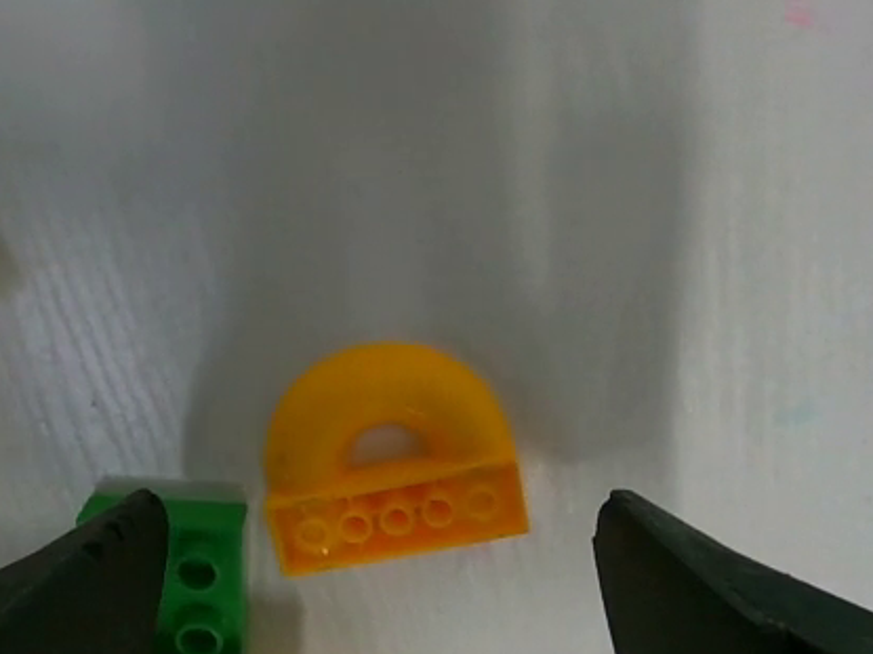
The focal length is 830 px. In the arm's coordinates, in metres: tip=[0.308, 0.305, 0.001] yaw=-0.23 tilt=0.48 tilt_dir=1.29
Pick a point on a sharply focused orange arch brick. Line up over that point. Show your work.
Sharply focused orange arch brick: pixel (392, 467)
Going straight down, the gripper lands at: (379, 499)
Offset right in the picture ≈ 0.002 m
Offset up in the picture ≈ 0.004 m
Picture right, in the arm's axes = (cos(yaw), sin(yaw)) = (cos(-0.23), sin(-0.23)) = (0.974, -0.228)
Picture up, in the arm's axes = (-sin(yaw), cos(yaw)) = (0.228, 0.974)
Move = offset right × picture right + offset up × picture up = 0.002 × (0.974, -0.228) + 0.004 × (0.228, 0.974) = (0.003, 0.003) m
Target = tip + move = (0.308, 0.305) + (0.003, 0.003) = (0.311, 0.308) m
Length of the move = √(0.003² + 0.003²) = 0.004 m
Lined up before the move (within 0.02 m)? 0.004 < 0.02, so yes
